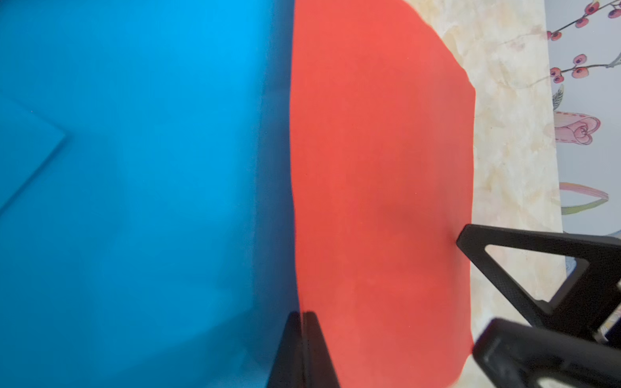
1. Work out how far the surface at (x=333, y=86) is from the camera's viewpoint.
11.9 cm
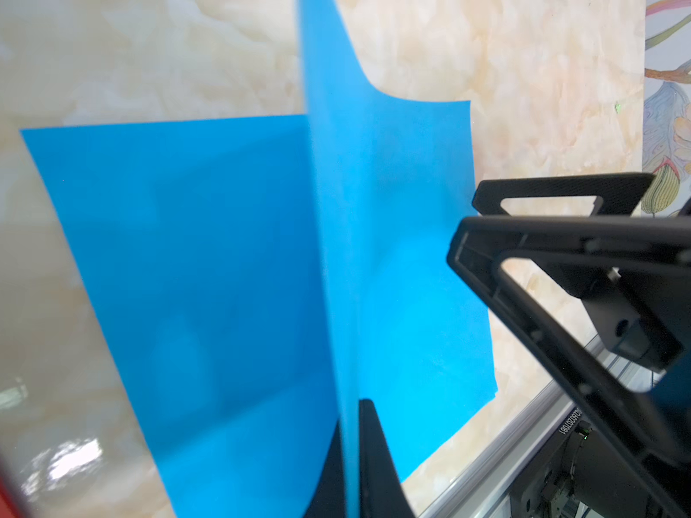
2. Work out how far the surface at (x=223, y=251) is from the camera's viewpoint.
11.1 cm
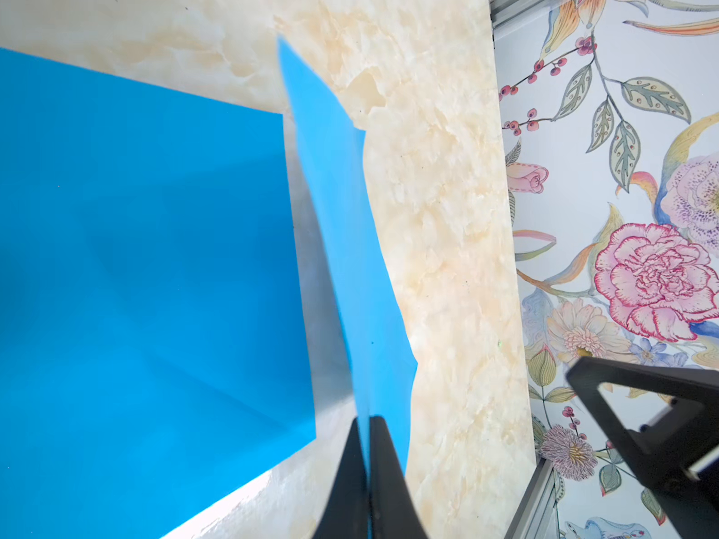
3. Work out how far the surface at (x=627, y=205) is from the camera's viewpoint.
42.1 cm
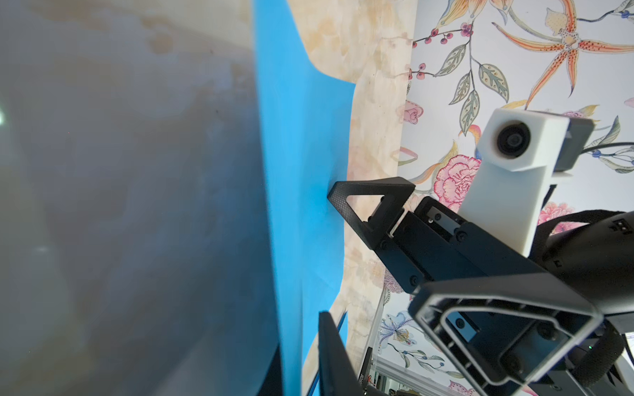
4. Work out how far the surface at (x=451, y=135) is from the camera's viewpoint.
57.4 cm
